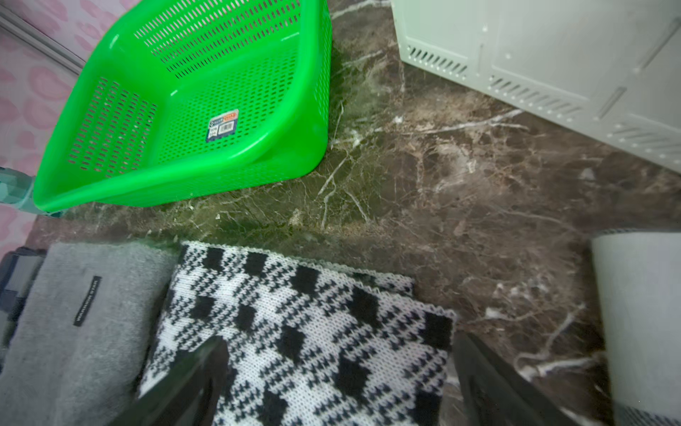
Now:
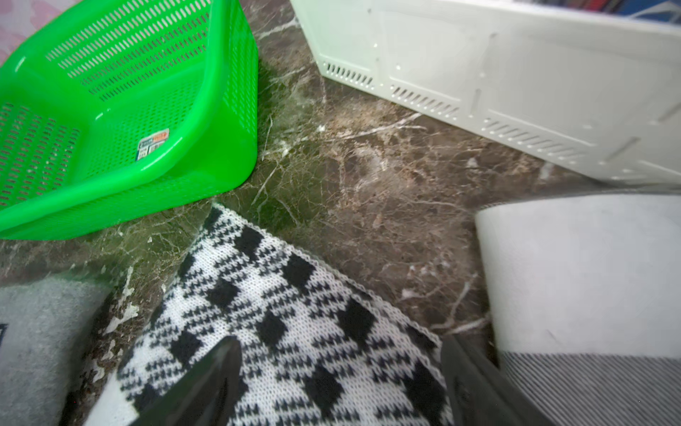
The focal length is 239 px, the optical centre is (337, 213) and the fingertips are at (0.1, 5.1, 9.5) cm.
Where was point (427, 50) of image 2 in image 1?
[563, 35]
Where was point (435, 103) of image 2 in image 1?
[547, 100]
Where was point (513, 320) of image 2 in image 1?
[644, 372]
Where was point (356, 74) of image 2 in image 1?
[447, 61]
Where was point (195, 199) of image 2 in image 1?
[262, 183]
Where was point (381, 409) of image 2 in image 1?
out of view
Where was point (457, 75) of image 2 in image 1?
[594, 69]
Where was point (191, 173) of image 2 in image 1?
[262, 162]
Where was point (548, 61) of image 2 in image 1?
out of view
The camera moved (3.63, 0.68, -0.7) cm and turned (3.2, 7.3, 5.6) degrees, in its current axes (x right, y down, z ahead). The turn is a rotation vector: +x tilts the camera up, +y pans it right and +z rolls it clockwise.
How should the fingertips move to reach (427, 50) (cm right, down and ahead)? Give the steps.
Same point in image 1: (563, 35)
Lens distortion: small
Corrected for the turn = (563, 35) rotated by (-3.2, -7.3, -5.6) degrees = (490, 54)
Shift in x = 490 - 427 = 63 px
Pixels from centre = 490 - 337 = 153 px
Depth = (focal length * move right - pixels from centre * move ahead) / shift = (239 * 3.63 - 153 * (-0.7)) / 63 = (867.57 - (-107.1)) / 63 = 974.67 / 63 = 15.5 cm
Right of the camera ≈ 5.9 cm
Down from the camera ≈ -9.9 cm
From the fingertips = (right, down, depth) - fingertips = (5.9, -9.9, 15.5) - (0.1, 5.1, 9.5) = (5.8, -15.0, 6.0) cm
Would closing now pinch that exact spot? no
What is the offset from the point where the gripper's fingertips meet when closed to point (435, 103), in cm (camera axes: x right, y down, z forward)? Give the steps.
Same point in image 1: (547, 100)
Lens distortion: small
Corrected for the turn = (547, 100) rotated by (-3.2, -7.3, -5.6) degrees = (484, 109)
Shift in x = 484 - 435 = 49 px
Pixels from centre = 484 - 337 = 147 px
Depth = (focal length * move right - pixels from centre * move ahead) / shift = (239 * 3.63 - 147 * (-0.7)) / 49 = (867.57 - (-102.9)) / 49 = 970.47 / 49 = 19.8 cm
Right of the camera ≈ 8.1 cm
Down from the camera ≈ -8.5 cm
From the fingertips = (right, down, depth) - fingertips = (8.1, -8.5, 19.8) - (0.1, 5.1, 9.5) = (8.0, -13.6, 10.3) cm
Would closing now pinch that exact spot? no
